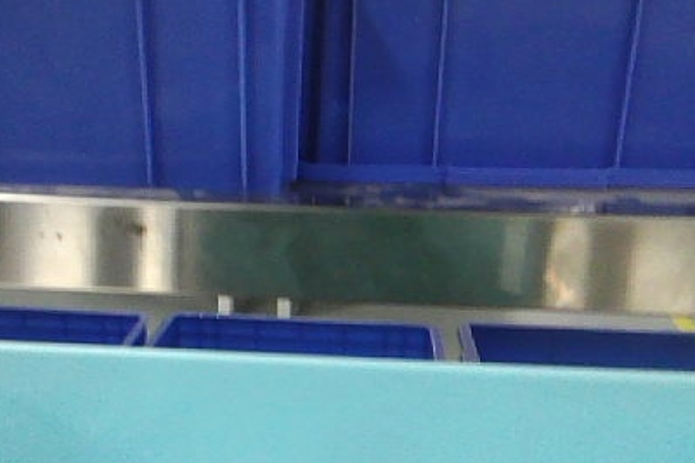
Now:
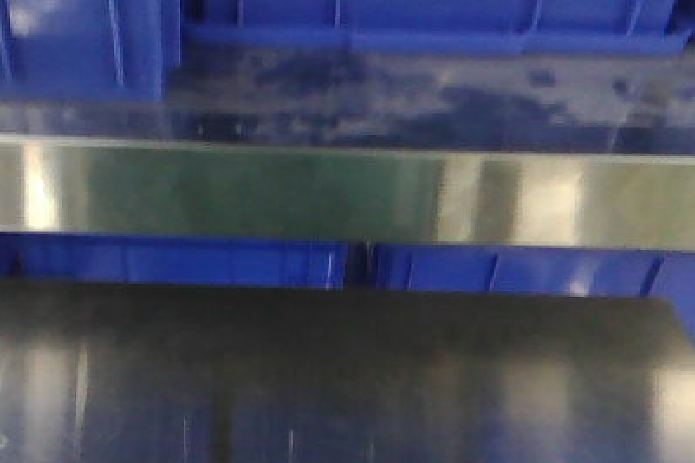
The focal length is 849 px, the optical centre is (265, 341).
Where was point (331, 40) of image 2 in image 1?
[429, 176]
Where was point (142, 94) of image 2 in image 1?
[262, 191]
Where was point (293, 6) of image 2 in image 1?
[395, 149]
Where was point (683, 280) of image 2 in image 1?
out of view
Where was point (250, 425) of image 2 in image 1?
hidden
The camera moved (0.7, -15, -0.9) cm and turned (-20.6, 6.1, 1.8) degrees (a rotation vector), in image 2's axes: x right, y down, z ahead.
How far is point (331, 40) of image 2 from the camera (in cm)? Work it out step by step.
Same point in image 1: (429, 176)
Lens distortion: small
Without the rotation = (429, 176) rotated by (20.6, -6.1, -1.8) degrees = (342, -180)
Parallax in y = -180 - 40 = -220 px
Pixels from centre = -180 - 341 = -521 px
Depth = (focal length * move down - pixels from centre * move ahead) / parallax = (849 * (-15) - (-521) * (-0.9)) / (-220) = (-12735 - 468.9) / (-220) = -13203.9 / (-220) = 60.0 cm
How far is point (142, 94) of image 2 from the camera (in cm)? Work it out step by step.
Same point in image 1: (262, 191)
Lens distortion: small
Without the rotation = (262, 191) rotated by (20.6, -6.1, -1.8) degrees = (152, -162)
Parallax in y = -162 - 94 = -256 px
Pixels from centre = -162 - 341 = -503 px
Depth = (focal length * move down - pixels from centre * move ahead) / parallax = (849 * (-15) - (-503) * (-0.9)) / (-256) = (-12735 - 452.7) / (-256) = -13187.7 / (-256) = 51.5 cm
